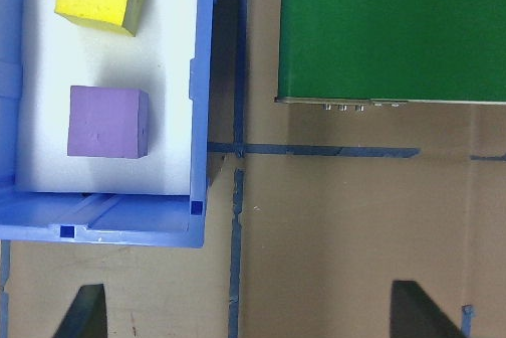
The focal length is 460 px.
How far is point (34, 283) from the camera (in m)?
0.481
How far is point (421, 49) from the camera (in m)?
0.396
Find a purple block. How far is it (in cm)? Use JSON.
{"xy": [108, 118], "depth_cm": 38.6}
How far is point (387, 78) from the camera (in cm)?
39.7
